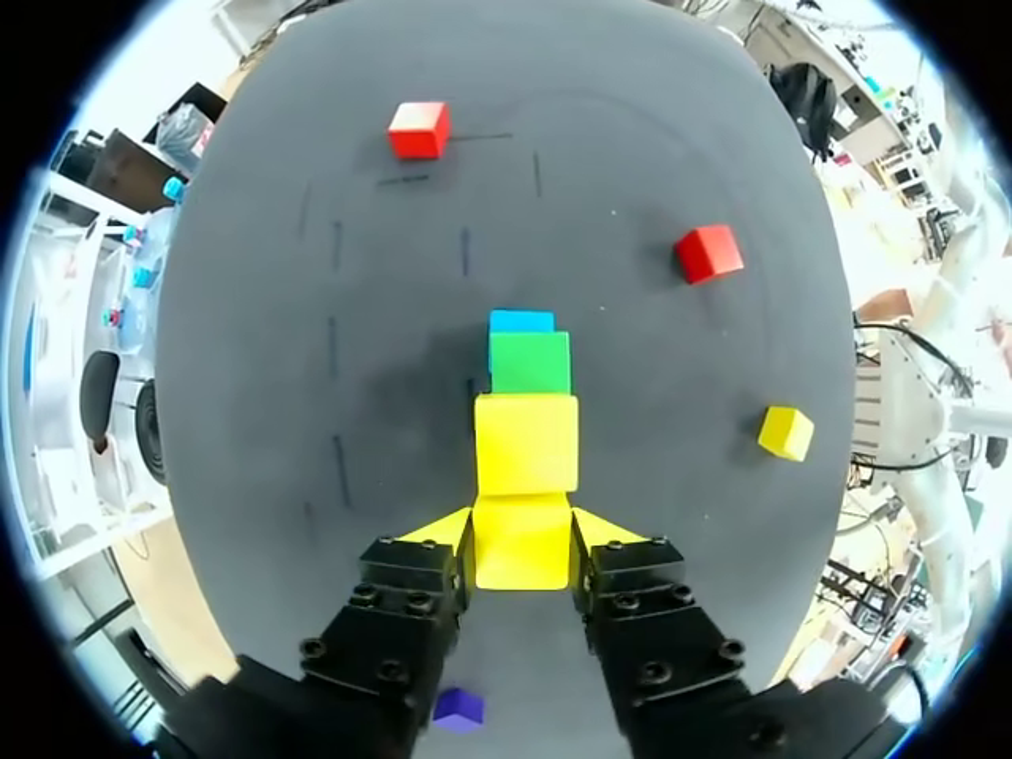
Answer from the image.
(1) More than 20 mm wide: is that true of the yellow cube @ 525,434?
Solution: Yep.
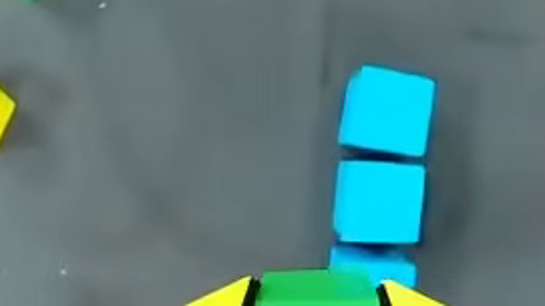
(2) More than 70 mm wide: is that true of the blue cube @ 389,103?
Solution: Nope.
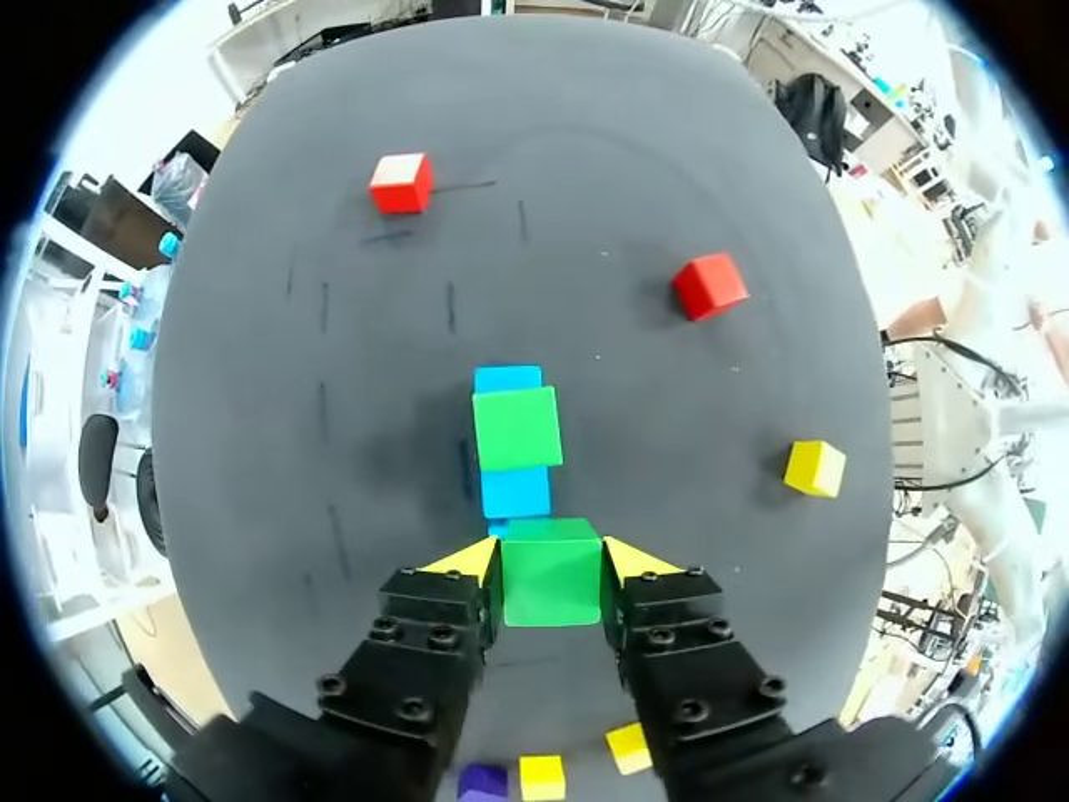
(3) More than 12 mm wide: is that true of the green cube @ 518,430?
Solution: Yep.
